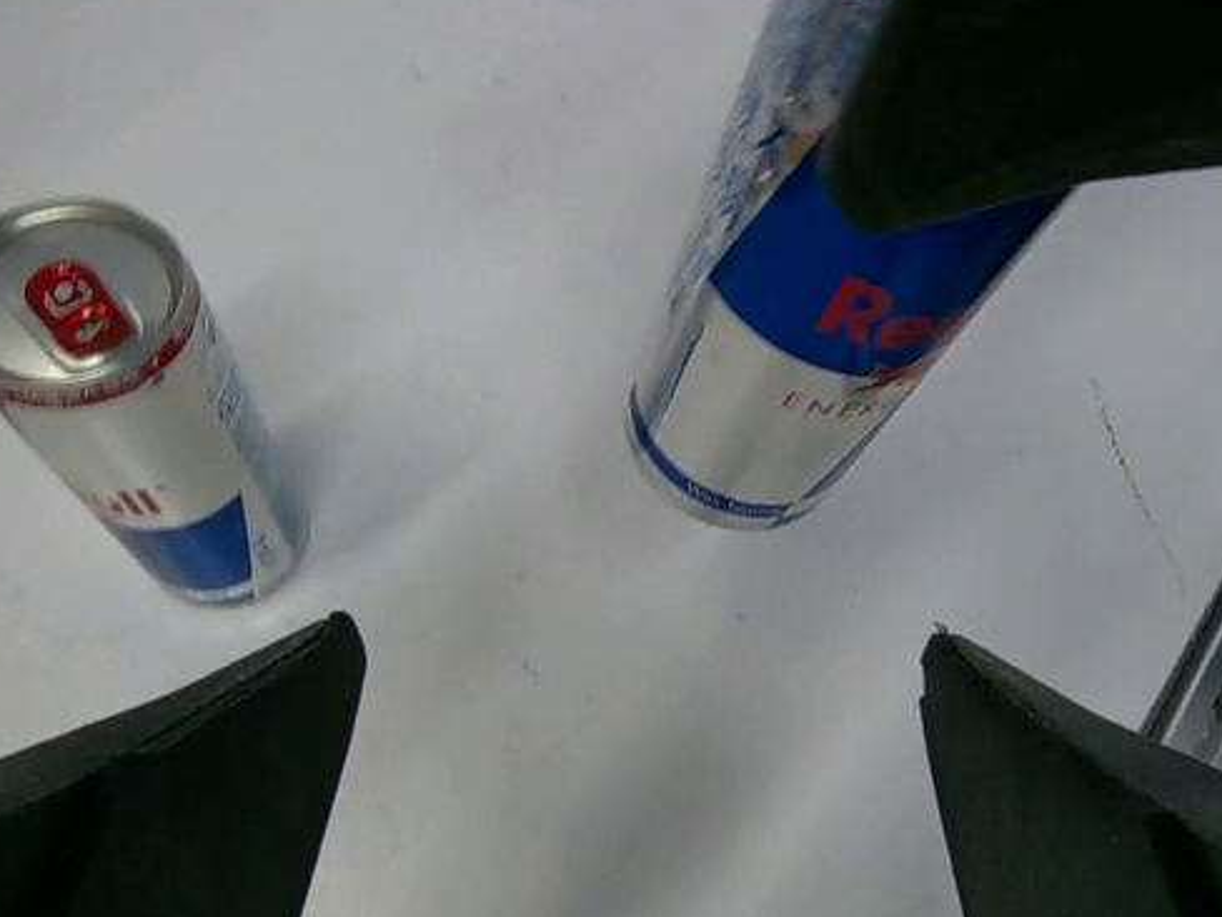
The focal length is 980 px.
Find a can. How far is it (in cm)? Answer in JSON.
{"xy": [71, 314], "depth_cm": 21.1}
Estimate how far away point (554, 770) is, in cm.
31.4
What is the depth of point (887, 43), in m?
0.104
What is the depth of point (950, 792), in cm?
13.3
